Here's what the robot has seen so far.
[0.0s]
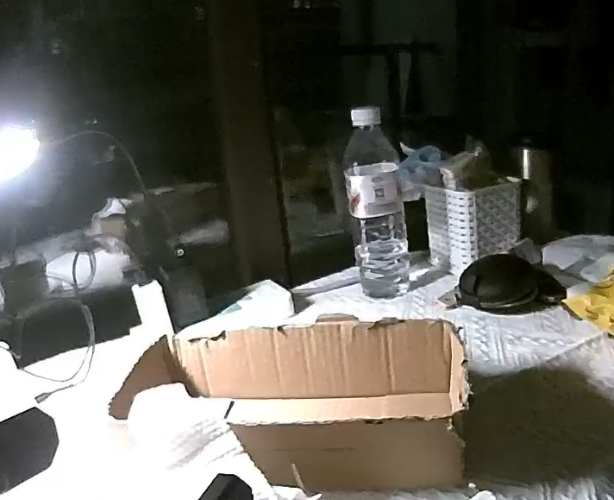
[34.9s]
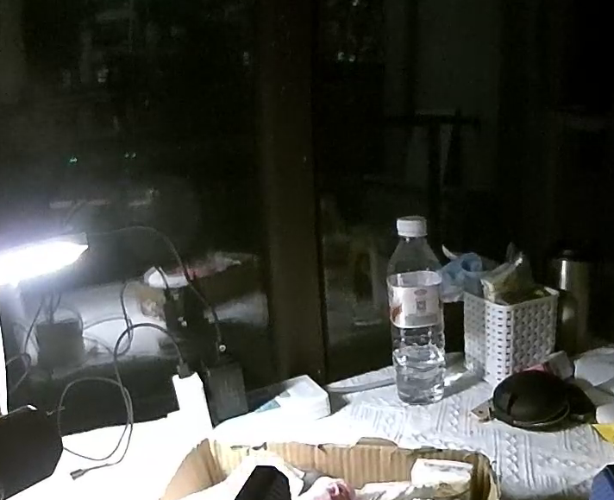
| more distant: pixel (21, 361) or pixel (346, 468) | pixel (21, 361) |
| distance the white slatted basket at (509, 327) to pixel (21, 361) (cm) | 58 |
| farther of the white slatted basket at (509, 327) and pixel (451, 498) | white slatted basket at (509, 327) |
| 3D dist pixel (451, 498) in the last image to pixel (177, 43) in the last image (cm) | 59 |
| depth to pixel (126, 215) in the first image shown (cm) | 58 |
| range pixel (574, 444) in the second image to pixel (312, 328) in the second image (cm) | 38 |
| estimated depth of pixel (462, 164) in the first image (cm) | 62 |
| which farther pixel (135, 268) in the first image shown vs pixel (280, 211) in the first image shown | pixel (280, 211) in the first image shown |
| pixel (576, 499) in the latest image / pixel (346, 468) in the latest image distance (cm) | 21 |
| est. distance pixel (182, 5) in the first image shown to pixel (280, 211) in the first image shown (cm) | 31 |
